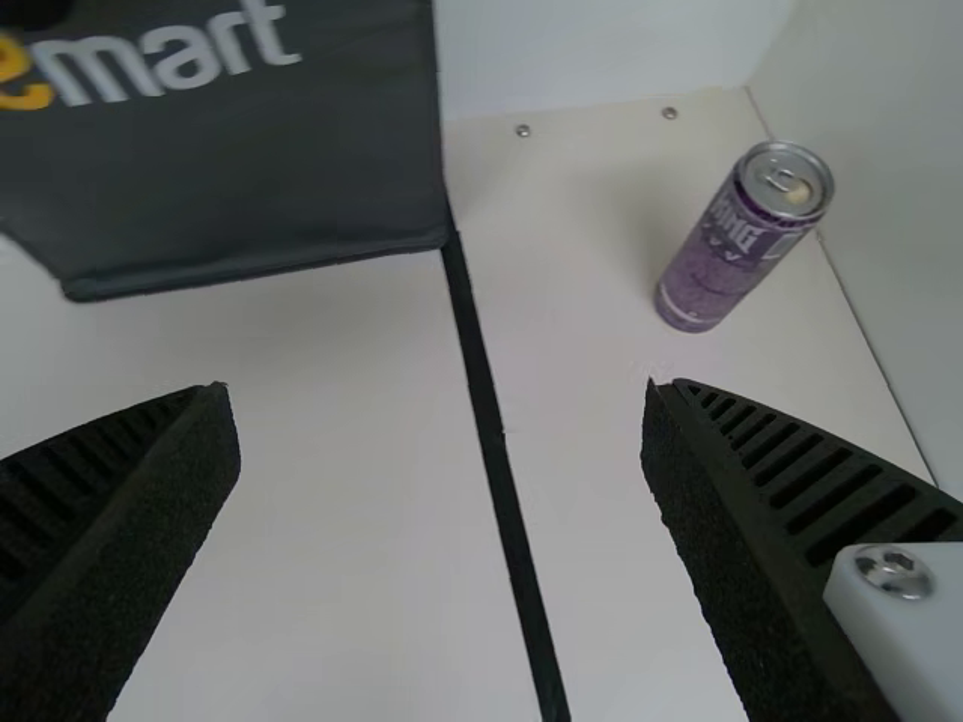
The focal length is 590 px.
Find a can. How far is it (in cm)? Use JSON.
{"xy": [777, 191], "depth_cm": 33.0}
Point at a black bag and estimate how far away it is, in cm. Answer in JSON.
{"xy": [191, 142], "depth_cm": 32.9}
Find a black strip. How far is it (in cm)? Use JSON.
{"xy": [536, 632], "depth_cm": 37.7}
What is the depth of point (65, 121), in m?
0.296
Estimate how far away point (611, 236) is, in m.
0.490
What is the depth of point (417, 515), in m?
0.400
